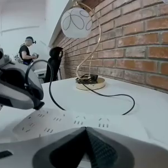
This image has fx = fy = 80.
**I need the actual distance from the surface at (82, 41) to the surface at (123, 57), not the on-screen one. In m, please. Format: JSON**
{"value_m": 0.499}

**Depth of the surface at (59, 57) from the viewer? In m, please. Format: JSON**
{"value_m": 1.241}

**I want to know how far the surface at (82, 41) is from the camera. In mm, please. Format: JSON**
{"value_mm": 777}

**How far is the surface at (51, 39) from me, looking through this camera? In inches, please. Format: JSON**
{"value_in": 66.2}

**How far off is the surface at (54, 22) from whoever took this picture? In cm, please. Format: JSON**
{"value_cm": 113.9}

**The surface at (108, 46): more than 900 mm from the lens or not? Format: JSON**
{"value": false}

